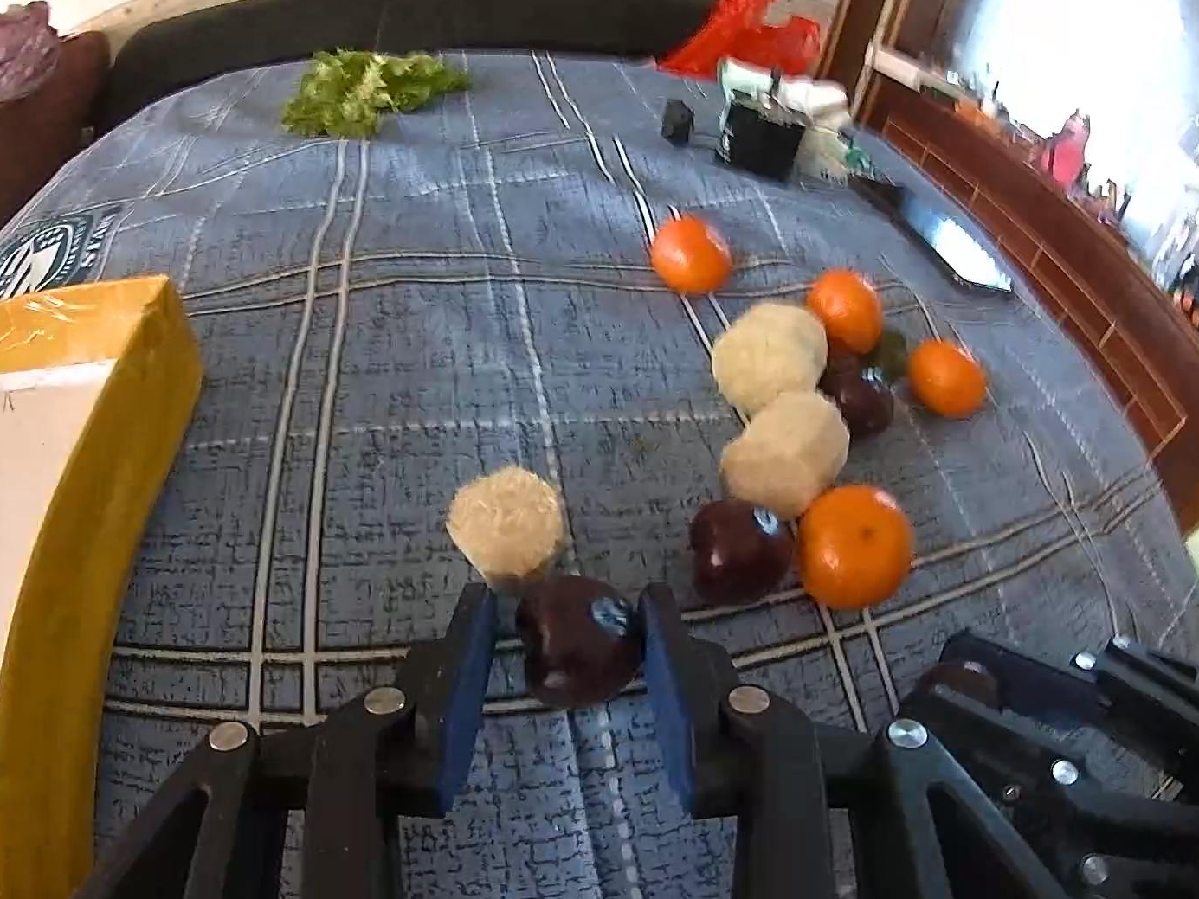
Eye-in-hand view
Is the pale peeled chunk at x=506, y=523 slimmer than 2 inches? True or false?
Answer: true
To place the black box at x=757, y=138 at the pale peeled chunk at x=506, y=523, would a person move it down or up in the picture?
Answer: down
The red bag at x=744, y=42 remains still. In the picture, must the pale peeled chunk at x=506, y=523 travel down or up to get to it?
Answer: up
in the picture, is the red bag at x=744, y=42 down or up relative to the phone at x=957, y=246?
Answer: up
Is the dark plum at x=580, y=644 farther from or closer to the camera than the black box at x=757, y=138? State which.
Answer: closer
